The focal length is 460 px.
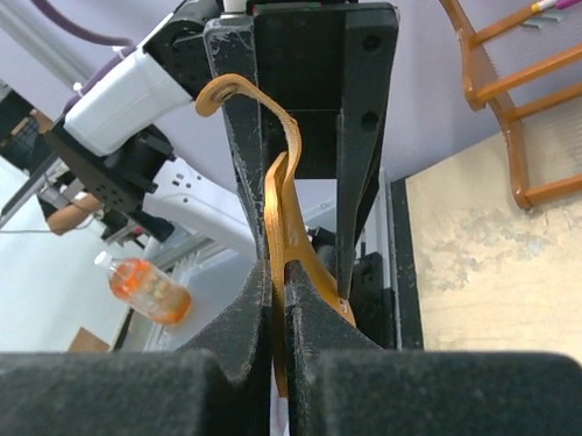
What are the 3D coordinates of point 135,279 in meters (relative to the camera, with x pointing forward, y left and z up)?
(0.879, 0.302, -0.119)

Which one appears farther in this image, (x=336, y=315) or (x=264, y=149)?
(x=264, y=149)

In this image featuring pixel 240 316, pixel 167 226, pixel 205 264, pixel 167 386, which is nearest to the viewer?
pixel 167 386

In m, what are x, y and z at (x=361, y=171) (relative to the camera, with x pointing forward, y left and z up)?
(0.204, -0.031, 0.021)

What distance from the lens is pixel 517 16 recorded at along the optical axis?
0.554 m

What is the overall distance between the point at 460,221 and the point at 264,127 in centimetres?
49.6

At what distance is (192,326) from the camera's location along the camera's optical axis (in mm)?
909

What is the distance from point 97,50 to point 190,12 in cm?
47.3

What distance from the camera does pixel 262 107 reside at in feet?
0.667

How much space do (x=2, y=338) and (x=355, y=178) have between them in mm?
2820

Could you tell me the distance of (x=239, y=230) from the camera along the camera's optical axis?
20.43 inches

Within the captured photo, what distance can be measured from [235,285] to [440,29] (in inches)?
22.55

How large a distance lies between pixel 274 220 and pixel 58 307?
117.86 inches

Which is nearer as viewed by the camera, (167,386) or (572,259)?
(167,386)

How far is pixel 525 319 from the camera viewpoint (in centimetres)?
48.5

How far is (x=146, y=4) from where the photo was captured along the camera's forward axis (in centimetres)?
65.0

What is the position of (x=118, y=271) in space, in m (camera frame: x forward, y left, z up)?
(0.897, 0.343, -0.106)

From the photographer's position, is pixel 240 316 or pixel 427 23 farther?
pixel 427 23

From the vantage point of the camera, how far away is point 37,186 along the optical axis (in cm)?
116.8

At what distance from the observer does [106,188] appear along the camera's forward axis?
47.8cm

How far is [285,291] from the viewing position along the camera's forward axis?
0.111 m

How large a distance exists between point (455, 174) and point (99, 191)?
0.505m

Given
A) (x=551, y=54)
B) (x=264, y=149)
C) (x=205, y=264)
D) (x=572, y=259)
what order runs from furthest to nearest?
1. (x=205, y=264)
2. (x=551, y=54)
3. (x=572, y=259)
4. (x=264, y=149)
